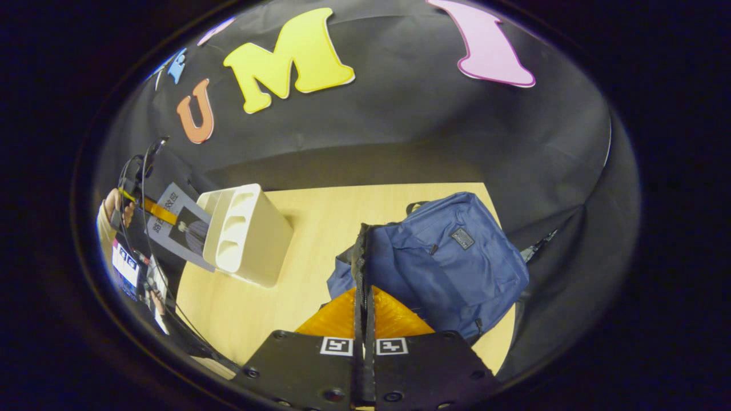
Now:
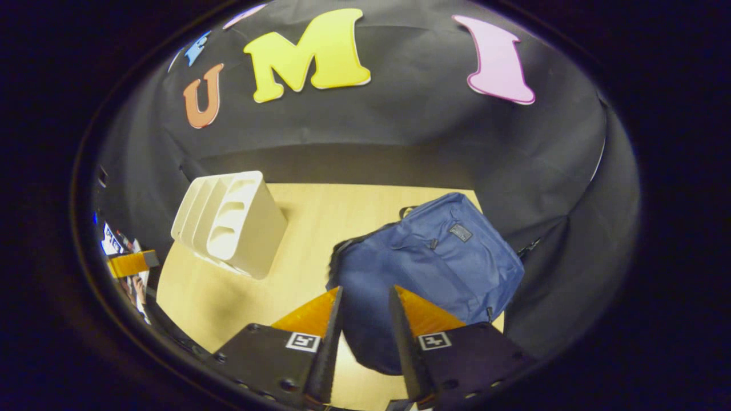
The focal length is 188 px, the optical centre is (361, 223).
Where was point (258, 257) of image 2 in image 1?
[264, 266]
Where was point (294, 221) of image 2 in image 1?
[300, 227]
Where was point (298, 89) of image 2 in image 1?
[284, 96]
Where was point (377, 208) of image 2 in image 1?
[382, 208]
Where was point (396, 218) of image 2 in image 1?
[403, 215]
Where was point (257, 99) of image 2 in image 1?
[247, 110]
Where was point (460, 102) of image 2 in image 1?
[454, 90]
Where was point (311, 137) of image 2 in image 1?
[306, 143]
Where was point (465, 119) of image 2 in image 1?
[463, 108]
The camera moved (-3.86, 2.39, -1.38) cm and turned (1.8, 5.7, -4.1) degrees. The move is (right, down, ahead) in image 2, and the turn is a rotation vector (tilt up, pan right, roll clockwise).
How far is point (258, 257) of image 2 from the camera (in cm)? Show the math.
Match in image 1: (264, 266)
Lens distortion: too large to triangulate
Depth by eye ≈ 38.6 cm
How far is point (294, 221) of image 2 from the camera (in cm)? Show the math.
Match in image 1: (300, 227)
Lens distortion: small
Without the rotation = (300, 227) rotated by (-1.8, -5.7, 4.1) degrees = (278, 228)
Disparity in x = 278 - 294 = -16 px
Pixels from centre = 278 - 361 = -83 px
Depth = (focal length × move right - pixels from centre × move ahead) / disparity = (188 × (-3.86) - (-83) × (-1.38)) / (-16) = (-725.68 - 114.54) / (-16) = -840.22 / (-16) = 52.5 cm
